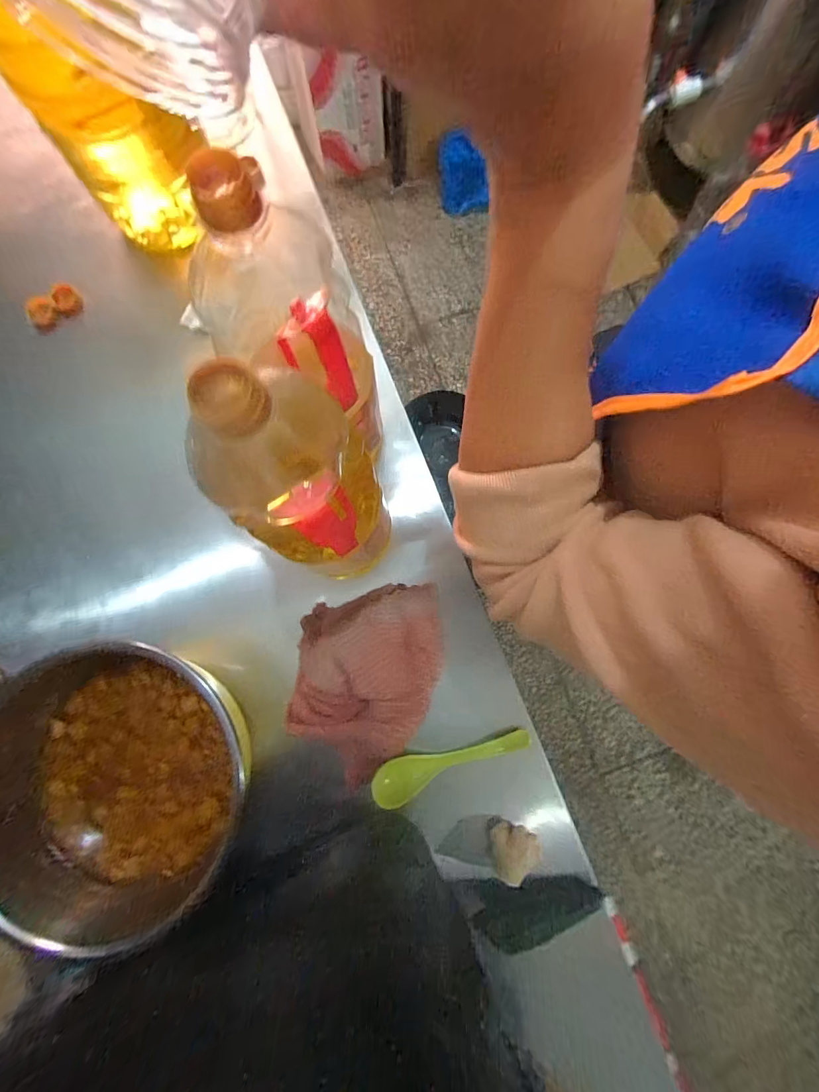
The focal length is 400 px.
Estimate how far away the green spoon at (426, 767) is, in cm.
40.2
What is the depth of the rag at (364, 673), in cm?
41.3
